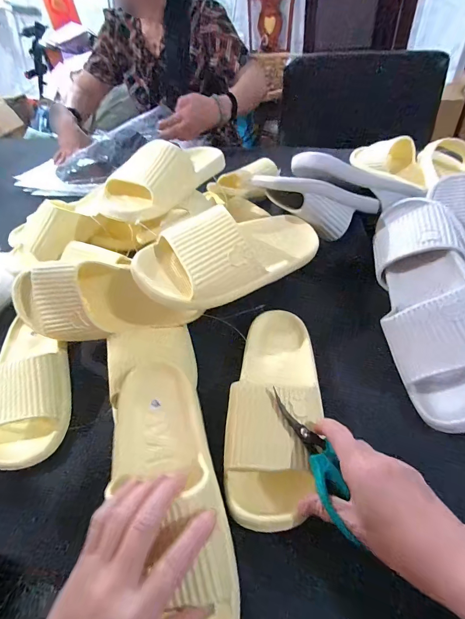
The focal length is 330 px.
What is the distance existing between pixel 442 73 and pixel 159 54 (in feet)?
2.914

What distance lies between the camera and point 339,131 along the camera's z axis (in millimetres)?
1234

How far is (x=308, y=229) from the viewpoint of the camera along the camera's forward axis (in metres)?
0.490

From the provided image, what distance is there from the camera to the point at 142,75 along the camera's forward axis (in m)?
1.102

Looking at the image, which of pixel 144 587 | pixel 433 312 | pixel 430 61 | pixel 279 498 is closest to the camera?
pixel 144 587

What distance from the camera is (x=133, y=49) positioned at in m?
1.060

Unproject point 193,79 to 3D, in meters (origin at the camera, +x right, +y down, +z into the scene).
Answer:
(-0.125, -0.735, 1.058)

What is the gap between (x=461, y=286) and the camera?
0.374m

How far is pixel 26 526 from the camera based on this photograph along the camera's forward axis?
0.718 metres

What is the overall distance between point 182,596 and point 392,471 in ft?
0.616

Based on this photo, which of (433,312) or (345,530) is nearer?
(345,530)

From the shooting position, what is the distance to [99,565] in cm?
22.9

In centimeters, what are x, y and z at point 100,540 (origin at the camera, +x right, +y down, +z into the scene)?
(-9.5, 16.6, 23.9)

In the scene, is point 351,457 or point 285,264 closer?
point 351,457

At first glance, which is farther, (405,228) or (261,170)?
(261,170)

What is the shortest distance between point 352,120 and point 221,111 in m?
0.591

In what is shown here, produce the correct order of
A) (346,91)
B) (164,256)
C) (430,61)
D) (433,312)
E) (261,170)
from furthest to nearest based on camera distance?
(346,91)
(430,61)
(261,170)
(164,256)
(433,312)

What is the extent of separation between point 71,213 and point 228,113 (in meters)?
0.599

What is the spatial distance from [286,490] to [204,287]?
0.225 m

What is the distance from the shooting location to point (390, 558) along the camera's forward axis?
0.244m

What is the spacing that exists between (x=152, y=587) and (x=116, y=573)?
25 mm

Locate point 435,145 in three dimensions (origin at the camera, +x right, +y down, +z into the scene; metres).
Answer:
(0.423, -0.342, 0.692)

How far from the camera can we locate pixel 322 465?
0.301 metres
